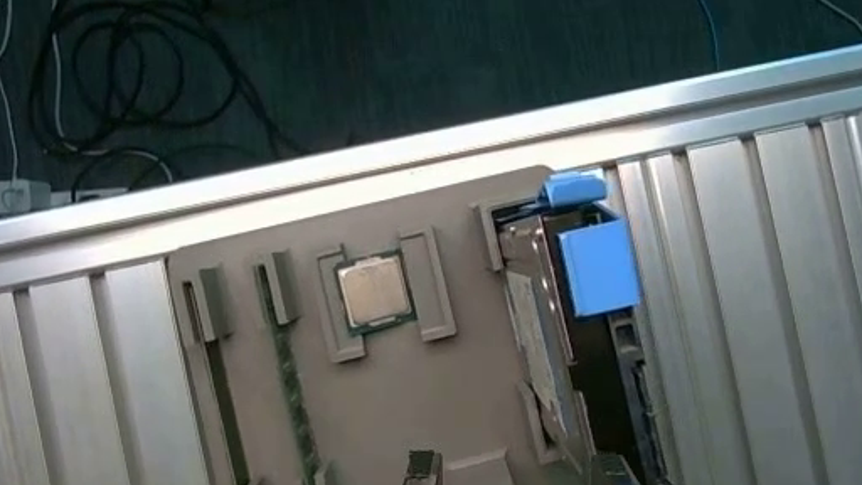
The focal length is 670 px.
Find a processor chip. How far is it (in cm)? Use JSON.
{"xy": [374, 292], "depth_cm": 34.0}
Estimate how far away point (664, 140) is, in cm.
36.8
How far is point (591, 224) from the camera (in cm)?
21.0
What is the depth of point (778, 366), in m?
0.367
